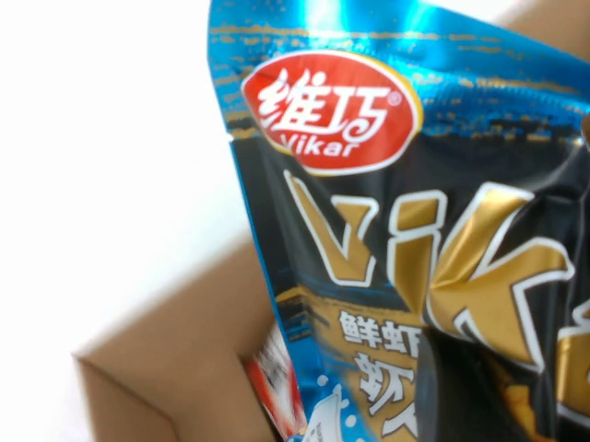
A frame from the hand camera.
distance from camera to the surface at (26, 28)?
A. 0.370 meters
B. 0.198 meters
A
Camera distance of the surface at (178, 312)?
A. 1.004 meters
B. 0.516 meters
B
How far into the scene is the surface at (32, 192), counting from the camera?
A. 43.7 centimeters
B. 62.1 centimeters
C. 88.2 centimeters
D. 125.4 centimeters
A
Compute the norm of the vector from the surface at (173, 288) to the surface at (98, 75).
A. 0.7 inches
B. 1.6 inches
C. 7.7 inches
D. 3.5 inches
C
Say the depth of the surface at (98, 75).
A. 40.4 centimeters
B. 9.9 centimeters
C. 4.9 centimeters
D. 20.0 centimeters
A
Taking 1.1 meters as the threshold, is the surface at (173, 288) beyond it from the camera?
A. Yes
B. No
B
